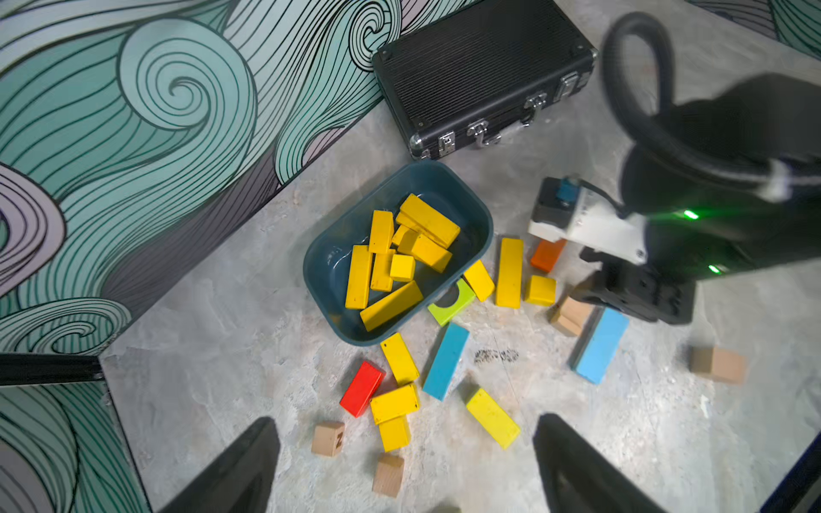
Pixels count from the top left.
A hand sweeping in sideways from the right side of the frame would come level with which one first, the small yellow block at (360,257) or the larger yellow block at (509,287)?
(1) the small yellow block (2) the larger yellow block
2
If only the gripper can be moved, which way, right or left, should it go in the camera image to line up with the small yellow block at (360,257)?
(1) right (2) left
2
Taking the larger yellow block at (509,287) as zero, is the gripper's sideways error toward the camera's left or right?
(1) right (2) left
2
